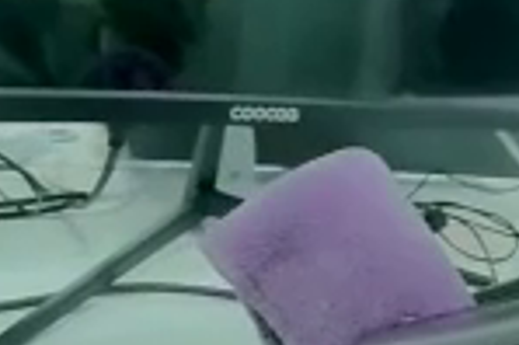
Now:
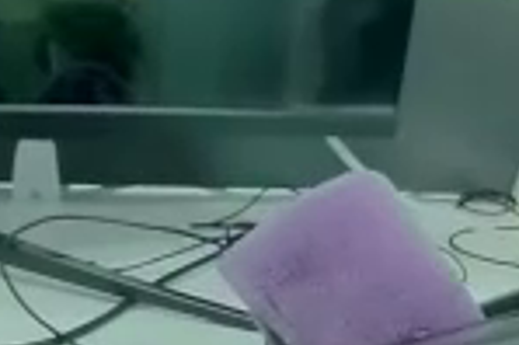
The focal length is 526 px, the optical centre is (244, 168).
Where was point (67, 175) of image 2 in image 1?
[258, 158]
